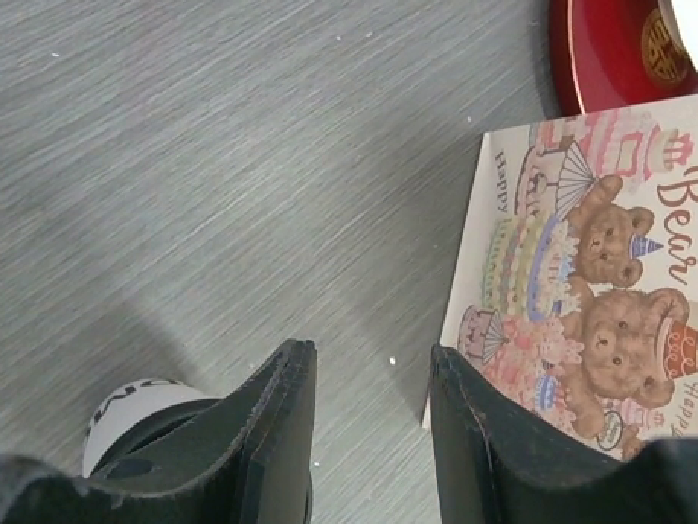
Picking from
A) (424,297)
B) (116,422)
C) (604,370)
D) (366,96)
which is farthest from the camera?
(424,297)

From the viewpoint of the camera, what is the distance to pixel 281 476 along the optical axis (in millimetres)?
97

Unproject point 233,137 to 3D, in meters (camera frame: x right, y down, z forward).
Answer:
(-0.063, -0.068, 0.334)

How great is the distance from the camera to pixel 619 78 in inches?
18.91

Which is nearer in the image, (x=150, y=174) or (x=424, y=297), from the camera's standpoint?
(x=150, y=174)

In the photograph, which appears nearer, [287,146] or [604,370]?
[604,370]

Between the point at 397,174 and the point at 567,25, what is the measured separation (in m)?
0.17

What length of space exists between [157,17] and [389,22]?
0.14 meters

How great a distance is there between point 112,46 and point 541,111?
29.7 cm

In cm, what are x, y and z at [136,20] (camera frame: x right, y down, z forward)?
(-10.6, -12.1, 30.7)

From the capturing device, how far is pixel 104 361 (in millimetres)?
308

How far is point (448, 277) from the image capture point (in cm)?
41.1

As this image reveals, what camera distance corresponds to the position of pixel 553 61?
441mm

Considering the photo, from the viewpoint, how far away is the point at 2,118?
28.2 centimetres

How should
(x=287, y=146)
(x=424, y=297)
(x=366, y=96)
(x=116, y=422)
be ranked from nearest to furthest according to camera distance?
1. (x=116, y=422)
2. (x=287, y=146)
3. (x=366, y=96)
4. (x=424, y=297)

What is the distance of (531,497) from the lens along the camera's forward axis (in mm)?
51

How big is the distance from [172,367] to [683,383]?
0.26 m

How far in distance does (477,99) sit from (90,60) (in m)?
0.24

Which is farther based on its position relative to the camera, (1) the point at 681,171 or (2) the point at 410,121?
(2) the point at 410,121

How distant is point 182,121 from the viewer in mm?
321

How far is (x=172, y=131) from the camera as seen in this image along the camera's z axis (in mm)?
319

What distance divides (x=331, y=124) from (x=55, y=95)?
0.480 feet

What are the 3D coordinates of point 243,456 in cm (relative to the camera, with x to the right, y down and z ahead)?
(-1.4, 2.6, 7.9)
